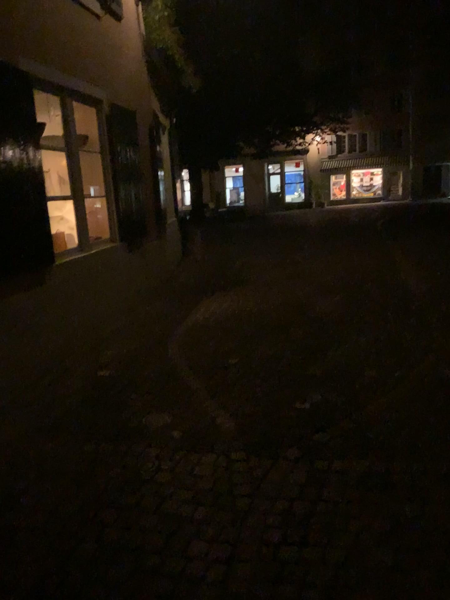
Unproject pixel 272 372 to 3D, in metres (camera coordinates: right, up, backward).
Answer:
(0.36, -0.60, -3.78)

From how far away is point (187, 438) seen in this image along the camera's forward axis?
2908mm

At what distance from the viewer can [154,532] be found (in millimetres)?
2164

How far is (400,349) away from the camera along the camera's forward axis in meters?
4.03

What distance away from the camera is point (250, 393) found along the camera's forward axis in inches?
136

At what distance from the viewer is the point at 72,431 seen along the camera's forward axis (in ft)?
9.91

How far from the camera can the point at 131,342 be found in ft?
15.0

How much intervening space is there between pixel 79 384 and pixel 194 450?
4.30ft

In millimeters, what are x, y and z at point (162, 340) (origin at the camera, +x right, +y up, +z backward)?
(-577, -430, -4637)

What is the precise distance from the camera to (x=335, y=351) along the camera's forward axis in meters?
4.09

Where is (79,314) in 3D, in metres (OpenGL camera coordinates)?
(-1.31, -0.19, -4.53)

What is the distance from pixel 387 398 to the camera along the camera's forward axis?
3.19m

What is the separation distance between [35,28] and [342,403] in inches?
142

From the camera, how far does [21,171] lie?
358cm

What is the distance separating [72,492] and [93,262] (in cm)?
276

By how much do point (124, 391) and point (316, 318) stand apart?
7.17 ft
